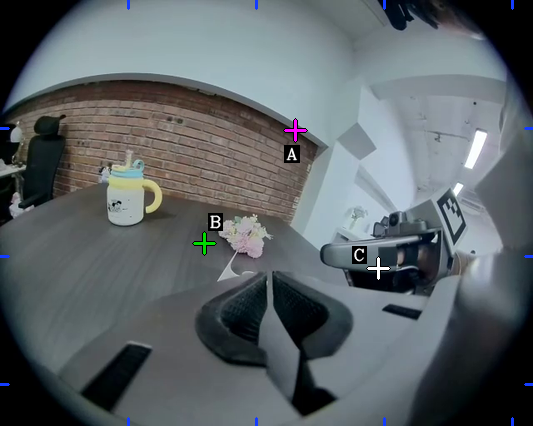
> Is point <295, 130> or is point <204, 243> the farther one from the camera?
point <295, 130>
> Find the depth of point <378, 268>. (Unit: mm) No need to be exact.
91
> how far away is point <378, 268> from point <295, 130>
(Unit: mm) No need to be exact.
998
